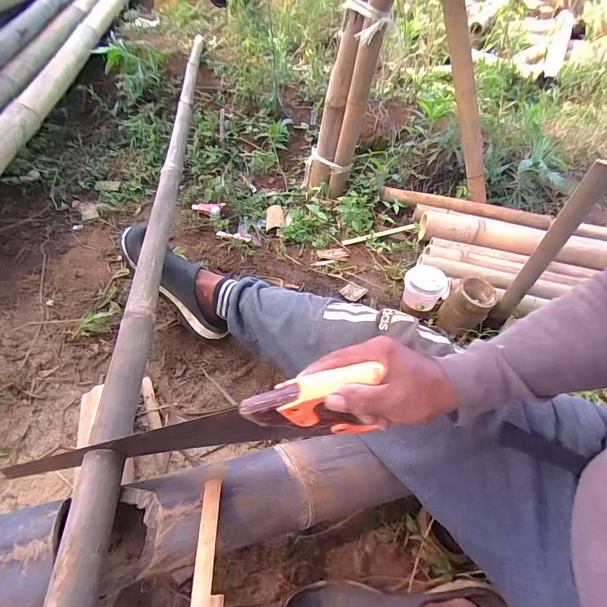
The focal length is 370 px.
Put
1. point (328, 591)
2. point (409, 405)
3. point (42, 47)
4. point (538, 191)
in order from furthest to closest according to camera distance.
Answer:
point (42, 47), point (538, 191), point (328, 591), point (409, 405)

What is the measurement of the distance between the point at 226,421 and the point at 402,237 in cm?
80.5

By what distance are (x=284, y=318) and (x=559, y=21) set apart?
1946mm

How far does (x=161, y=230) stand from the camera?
2.247ft

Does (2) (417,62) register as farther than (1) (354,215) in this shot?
Yes

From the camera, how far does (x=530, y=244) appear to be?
3.201 ft

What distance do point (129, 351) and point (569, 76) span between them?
191.7cm

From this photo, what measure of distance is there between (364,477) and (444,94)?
155.8 centimetres

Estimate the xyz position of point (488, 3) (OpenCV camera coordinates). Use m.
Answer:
(0.865, -1.402, 1.719)

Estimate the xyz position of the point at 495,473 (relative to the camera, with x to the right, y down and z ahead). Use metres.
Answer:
(0.193, 0.172, 0.370)

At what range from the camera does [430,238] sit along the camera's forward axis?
1.010 metres

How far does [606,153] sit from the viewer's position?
1.287 meters

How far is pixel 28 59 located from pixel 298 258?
42.74 inches

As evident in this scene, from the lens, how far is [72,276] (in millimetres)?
833

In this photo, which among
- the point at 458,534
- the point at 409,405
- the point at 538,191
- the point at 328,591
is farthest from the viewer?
the point at 538,191

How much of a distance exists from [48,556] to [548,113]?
1.862m

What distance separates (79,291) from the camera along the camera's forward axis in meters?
0.799

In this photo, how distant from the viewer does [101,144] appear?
1.251 meters

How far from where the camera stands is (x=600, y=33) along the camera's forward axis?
1.537m

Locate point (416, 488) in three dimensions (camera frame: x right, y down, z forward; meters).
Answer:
(0.131, 0.214, 0.425)

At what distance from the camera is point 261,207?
1.077 metres

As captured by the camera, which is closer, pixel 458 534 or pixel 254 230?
pixel 458 534
